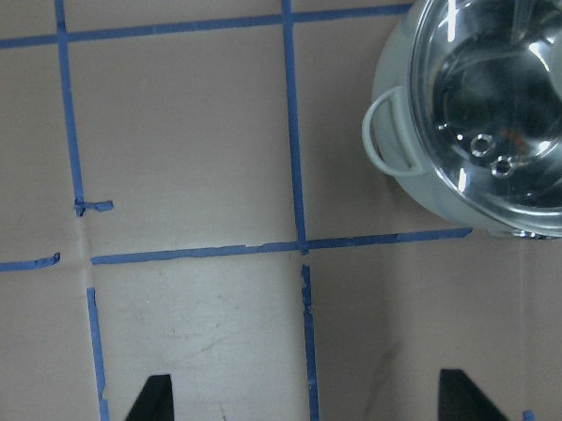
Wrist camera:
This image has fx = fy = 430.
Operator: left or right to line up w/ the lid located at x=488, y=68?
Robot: I'd say right.
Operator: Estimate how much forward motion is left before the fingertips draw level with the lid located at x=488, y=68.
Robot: 26.3 cm.
